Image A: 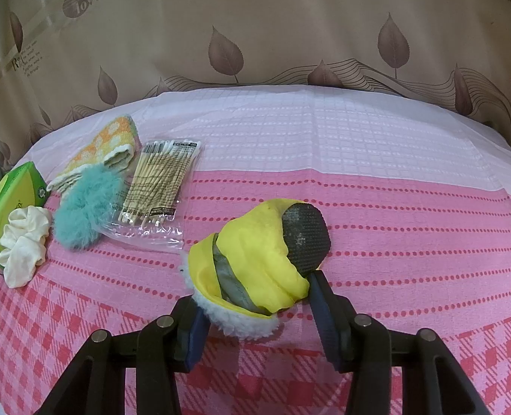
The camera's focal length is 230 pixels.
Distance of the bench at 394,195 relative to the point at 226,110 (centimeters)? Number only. 22.3
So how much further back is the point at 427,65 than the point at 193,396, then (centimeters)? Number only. 14.9
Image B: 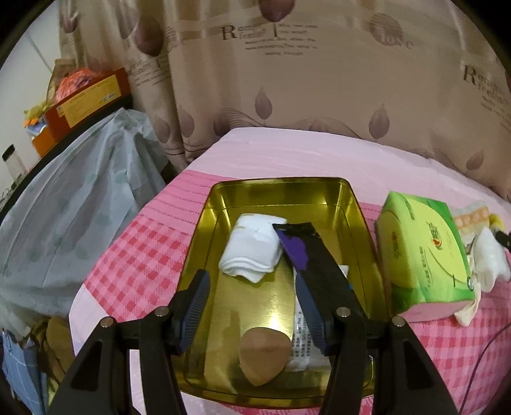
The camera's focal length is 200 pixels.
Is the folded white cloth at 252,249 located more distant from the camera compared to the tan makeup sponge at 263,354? yep
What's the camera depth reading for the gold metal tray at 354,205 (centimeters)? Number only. 19.7
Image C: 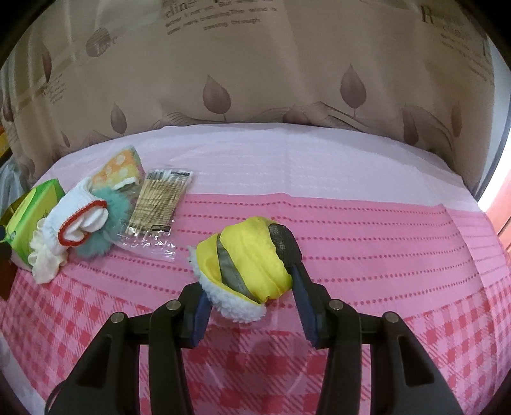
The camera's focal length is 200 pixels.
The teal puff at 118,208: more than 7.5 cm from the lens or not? yep
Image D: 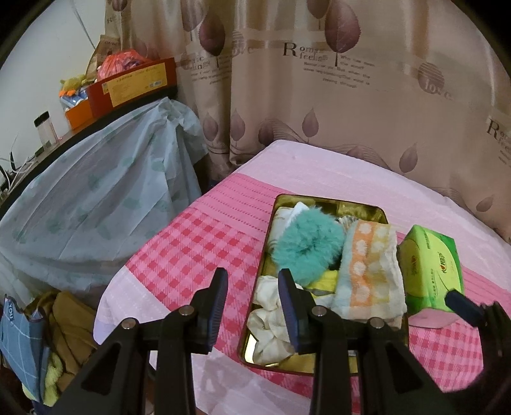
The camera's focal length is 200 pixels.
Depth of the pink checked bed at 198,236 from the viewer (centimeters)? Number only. 30.6
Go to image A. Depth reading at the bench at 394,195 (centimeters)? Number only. 15.7
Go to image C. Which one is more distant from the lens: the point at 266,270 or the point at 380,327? point at 266,270
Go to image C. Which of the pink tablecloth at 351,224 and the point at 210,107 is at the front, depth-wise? pink tablecloth at 351,224
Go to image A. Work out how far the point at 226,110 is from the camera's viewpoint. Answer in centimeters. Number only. 27.9
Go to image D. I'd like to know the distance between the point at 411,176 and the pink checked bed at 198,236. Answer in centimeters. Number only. 54.0
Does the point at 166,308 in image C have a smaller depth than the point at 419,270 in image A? yep
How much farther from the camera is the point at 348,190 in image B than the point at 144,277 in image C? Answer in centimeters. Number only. 7.3
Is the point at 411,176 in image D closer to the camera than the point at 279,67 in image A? nope
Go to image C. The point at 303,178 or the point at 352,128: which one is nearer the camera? point at 303,178
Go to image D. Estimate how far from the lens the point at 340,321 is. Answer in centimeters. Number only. 6.7
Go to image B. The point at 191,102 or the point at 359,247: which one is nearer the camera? point at 359,247
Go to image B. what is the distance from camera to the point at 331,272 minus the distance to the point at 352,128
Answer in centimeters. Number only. -22.1
